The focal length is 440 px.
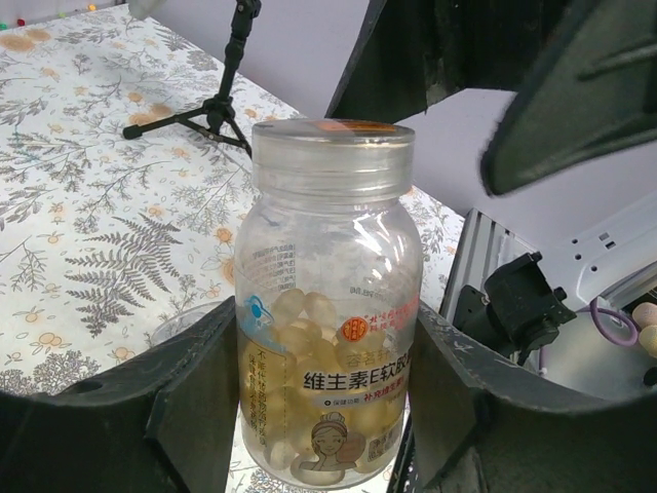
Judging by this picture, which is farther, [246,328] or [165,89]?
[165,89]

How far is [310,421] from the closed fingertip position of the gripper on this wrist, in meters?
0.046

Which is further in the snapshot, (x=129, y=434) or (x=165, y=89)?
(x=165, y=89)

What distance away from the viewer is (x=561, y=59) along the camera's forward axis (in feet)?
0.334

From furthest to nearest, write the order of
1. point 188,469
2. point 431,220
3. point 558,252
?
1. point 431,220
2. point 558,252
3. point 188,469

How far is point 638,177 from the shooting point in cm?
67.4

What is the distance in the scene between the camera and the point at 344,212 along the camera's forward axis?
9.7 centimetres

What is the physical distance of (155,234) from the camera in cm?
48.4

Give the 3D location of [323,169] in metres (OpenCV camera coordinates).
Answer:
(-0.001, -0.016, 0.092)

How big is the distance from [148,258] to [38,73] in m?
0.324

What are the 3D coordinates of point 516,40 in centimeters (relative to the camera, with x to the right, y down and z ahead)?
(7.4, -8.1, 17.3)

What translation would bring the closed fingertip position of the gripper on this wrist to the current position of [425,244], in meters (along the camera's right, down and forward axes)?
(0.149, -0.022, 0.523)

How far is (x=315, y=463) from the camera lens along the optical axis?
4.46 inches

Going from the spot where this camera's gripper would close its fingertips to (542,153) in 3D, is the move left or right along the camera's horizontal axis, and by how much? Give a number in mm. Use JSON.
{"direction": "right", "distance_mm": 55}

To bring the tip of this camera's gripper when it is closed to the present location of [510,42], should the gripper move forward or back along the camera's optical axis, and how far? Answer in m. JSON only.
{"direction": "forward", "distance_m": 0.026}

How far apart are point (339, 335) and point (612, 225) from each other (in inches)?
16.76

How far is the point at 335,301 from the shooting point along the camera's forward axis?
0.328ft

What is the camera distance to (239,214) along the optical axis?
55.6 cm

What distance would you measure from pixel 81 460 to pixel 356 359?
6.2cm

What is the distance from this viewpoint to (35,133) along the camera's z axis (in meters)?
0.508

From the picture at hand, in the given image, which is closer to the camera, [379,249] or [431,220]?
[379,249]

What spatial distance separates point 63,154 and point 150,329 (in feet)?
0.805

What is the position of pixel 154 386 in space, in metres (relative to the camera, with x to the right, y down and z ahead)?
(-0.029, 0.024, 0.074)

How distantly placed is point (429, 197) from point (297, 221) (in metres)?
0.696

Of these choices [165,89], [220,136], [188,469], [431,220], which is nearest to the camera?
[188,469]

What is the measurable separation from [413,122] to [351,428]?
2.317 feet

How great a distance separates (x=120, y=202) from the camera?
493mm
